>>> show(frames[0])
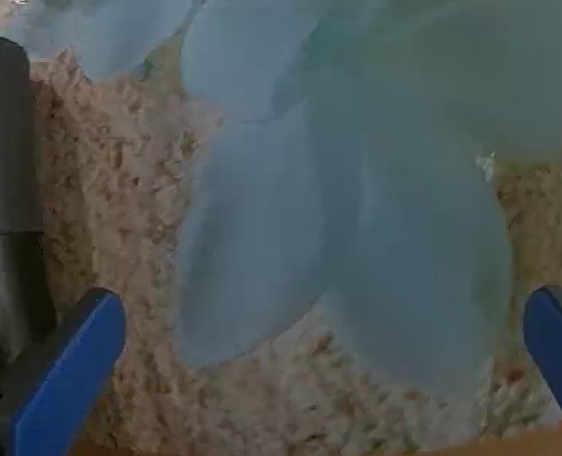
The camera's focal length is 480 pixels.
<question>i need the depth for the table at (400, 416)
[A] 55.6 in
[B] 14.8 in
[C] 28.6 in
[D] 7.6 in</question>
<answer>D</answer>
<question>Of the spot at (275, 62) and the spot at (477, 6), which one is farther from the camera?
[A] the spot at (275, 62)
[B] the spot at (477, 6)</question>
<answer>A</answer>
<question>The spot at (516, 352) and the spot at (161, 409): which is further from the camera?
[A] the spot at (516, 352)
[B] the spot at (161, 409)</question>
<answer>B</answer>
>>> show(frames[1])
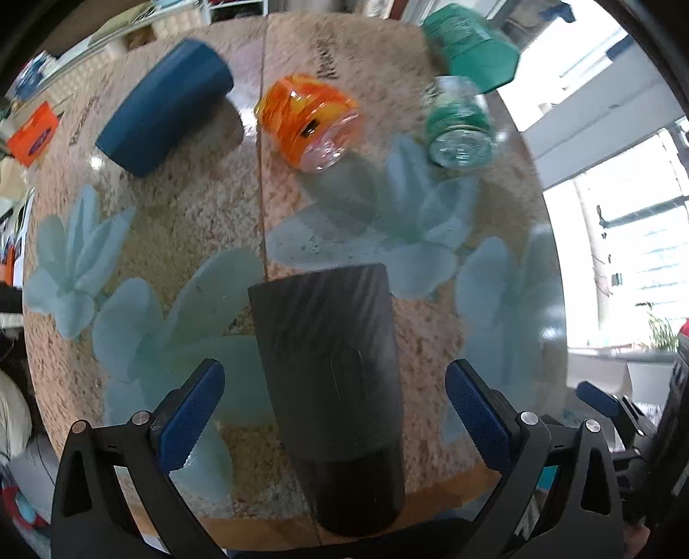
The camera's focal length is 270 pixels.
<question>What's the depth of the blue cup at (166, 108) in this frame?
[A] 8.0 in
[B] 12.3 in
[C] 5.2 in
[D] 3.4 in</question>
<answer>C</answer>
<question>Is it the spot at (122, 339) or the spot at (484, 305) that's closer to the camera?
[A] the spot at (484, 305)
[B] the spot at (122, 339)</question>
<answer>B</answer>
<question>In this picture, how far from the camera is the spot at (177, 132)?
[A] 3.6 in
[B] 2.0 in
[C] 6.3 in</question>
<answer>C</answer>
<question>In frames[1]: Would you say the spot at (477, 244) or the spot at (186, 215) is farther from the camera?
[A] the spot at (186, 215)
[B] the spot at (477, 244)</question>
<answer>B</answer>
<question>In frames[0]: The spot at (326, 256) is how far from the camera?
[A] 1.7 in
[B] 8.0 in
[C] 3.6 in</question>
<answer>B</answer>
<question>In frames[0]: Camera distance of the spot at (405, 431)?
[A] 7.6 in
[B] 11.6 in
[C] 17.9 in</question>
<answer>A</answer>
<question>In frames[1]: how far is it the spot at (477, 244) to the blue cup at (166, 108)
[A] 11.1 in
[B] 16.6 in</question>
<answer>A</answer>
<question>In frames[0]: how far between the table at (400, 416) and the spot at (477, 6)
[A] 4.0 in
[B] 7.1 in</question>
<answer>B</answer>
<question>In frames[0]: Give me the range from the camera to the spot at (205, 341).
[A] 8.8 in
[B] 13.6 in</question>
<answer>A</answer>
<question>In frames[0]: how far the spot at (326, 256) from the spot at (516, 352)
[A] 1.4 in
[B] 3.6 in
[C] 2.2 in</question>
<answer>B</answer>
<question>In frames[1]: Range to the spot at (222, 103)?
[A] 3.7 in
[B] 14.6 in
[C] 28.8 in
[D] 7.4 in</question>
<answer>D</answer>
